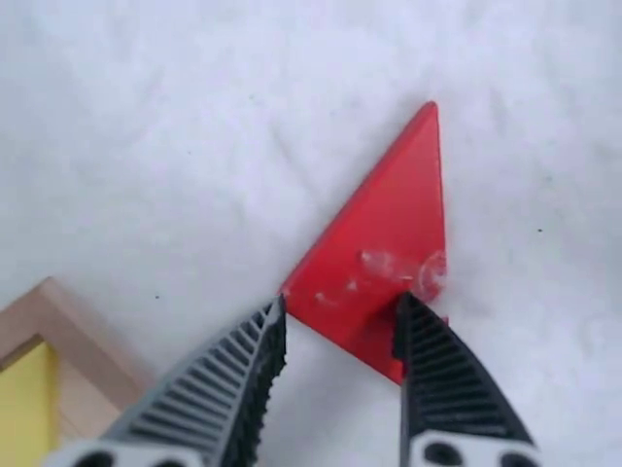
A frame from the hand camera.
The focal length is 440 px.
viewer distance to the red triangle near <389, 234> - 113 mm
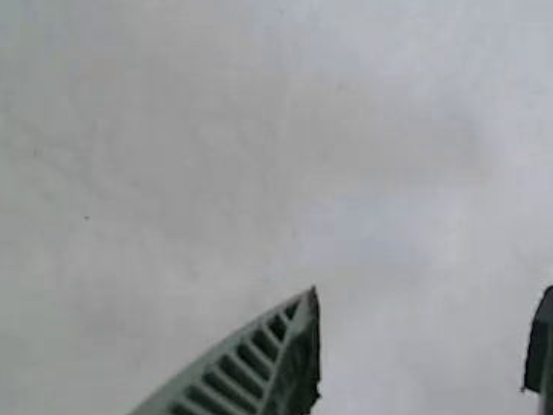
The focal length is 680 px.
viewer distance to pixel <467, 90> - 162 mm
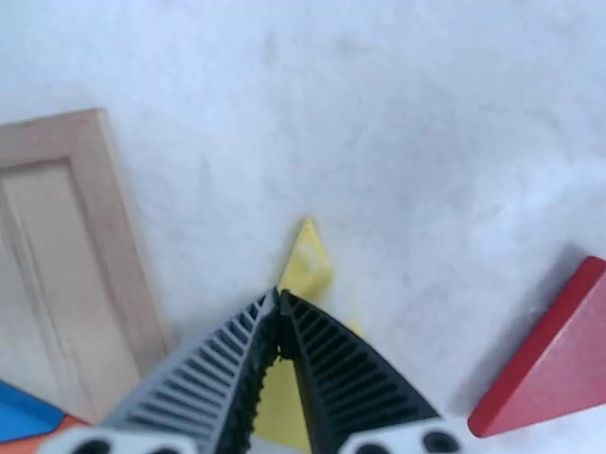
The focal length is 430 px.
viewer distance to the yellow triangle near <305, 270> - 121 mm
